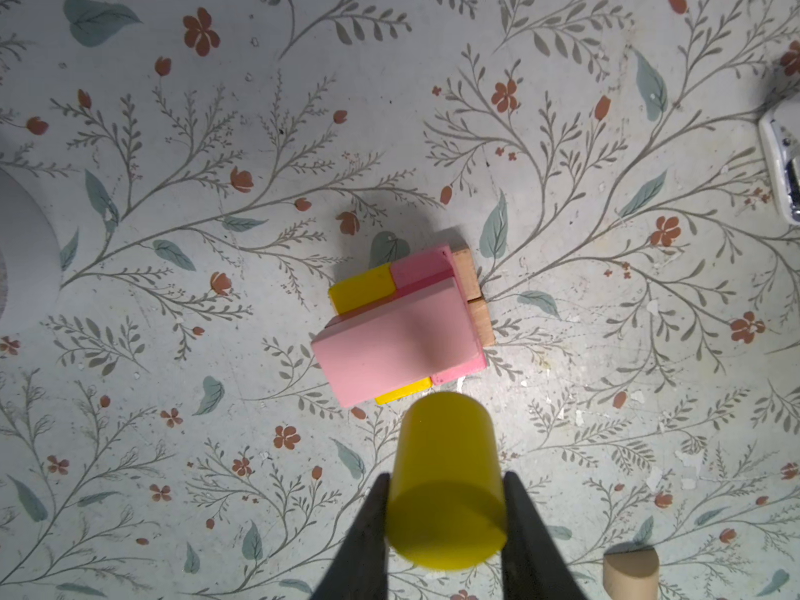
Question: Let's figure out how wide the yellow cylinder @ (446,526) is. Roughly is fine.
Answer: 3 cm

